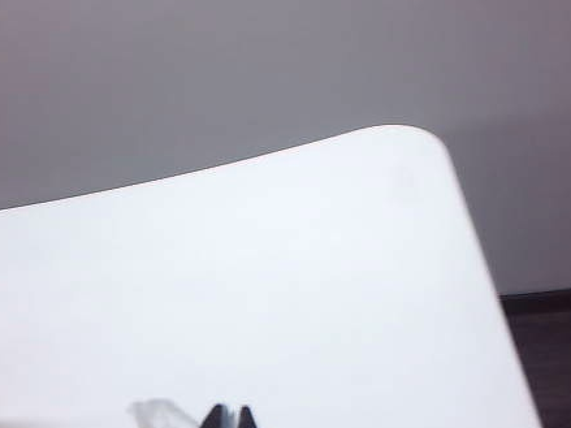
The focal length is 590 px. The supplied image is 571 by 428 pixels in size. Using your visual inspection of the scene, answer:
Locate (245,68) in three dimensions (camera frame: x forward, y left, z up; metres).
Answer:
(0.792, 0.055, 0.197)

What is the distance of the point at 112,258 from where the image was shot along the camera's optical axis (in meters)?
0.442

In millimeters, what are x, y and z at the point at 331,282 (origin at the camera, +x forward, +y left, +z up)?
(381, -29, -44)

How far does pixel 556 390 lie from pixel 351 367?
0.958m

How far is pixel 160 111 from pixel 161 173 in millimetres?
121

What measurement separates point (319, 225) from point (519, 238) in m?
0.729

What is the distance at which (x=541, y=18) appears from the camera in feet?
2.425

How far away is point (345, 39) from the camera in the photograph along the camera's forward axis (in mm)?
761

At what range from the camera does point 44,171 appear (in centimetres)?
92.7

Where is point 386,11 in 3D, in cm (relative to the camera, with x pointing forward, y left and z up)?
(73.3, -12.8, 25.5)

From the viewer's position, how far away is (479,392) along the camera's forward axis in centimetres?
30.7

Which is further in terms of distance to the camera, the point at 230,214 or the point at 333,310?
the point at 230,214

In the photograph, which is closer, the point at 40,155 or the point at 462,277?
the point at 462,277

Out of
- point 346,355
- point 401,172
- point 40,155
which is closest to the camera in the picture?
point 346,355

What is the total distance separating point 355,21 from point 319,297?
479mm

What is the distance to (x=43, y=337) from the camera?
398mm

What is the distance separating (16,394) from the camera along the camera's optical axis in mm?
367

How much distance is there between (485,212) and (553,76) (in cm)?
26.8

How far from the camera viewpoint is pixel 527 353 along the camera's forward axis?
1.193 metres

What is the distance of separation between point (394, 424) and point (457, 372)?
0.044m

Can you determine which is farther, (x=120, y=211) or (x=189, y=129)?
(x=189, y=129)

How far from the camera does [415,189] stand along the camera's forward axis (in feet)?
1.404

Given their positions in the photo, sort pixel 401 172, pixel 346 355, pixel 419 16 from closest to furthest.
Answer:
1. pixel 346 355
2. pixel 401 172
3. pixel 419 16
